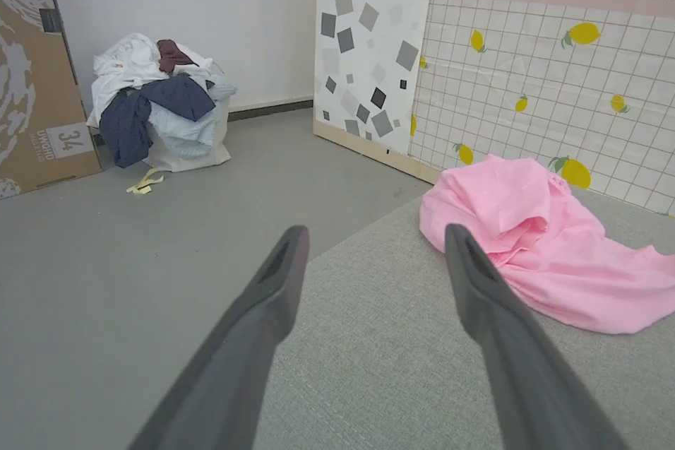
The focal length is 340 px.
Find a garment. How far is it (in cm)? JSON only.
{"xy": [174, 92], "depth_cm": 109.5}
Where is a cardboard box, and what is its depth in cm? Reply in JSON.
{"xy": [1, 138], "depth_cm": 103.4}
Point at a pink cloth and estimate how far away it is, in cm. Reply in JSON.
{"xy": [604, 286], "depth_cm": 28.7}
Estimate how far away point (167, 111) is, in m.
1.115
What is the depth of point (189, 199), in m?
1.178
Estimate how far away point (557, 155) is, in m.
0.978
